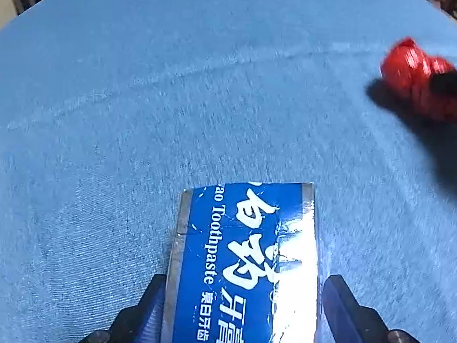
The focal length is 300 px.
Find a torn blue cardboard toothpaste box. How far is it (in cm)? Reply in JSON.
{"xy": [241, 293], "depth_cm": 9.7}
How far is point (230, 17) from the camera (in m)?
0.258
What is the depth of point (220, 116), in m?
0.194
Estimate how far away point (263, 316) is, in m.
0.093
